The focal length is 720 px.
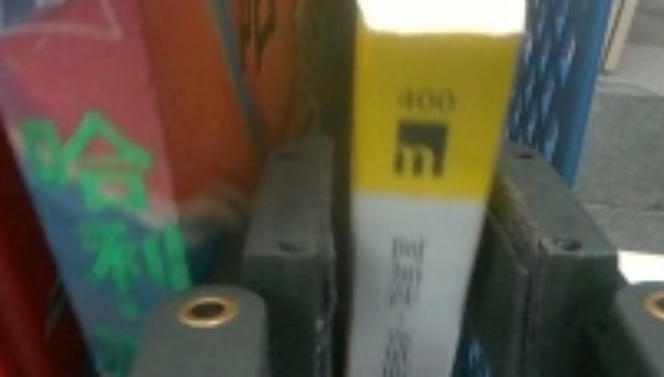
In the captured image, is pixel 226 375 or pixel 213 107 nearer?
pixel 226 375

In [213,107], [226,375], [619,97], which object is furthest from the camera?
[619,97]

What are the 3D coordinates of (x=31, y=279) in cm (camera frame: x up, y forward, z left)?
(-1.2, 9.9, 4.1)

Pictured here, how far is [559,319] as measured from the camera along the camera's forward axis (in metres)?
0.076

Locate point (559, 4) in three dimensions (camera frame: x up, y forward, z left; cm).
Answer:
(4.3, 16.4, -5.3)

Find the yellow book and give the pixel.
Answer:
[424, 163]

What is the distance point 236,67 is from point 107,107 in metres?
0.027

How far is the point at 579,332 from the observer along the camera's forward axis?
0.250 ft

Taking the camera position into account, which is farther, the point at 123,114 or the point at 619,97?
the point at 619,97

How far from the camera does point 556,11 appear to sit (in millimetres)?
170

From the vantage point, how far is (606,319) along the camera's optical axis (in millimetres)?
75

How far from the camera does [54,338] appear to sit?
0.110 metres

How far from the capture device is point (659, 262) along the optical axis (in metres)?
0.352

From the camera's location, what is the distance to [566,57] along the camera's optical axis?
0.151 metres

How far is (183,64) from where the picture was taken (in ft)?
0.225

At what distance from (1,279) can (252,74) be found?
0.137ft

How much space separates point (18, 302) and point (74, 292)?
0.065 feet

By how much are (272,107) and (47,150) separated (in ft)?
0.107
